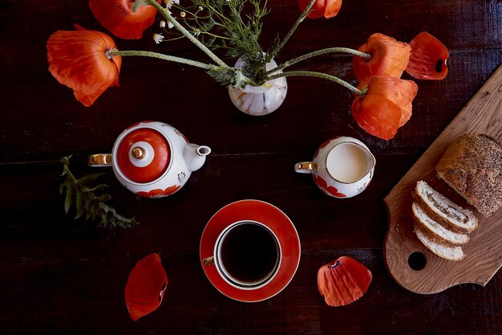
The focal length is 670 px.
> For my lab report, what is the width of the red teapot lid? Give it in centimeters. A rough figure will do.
7 cm
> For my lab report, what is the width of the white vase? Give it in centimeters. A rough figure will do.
8 cm
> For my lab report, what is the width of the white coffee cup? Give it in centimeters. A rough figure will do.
10 cm
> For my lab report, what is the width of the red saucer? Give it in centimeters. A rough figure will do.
15 cm
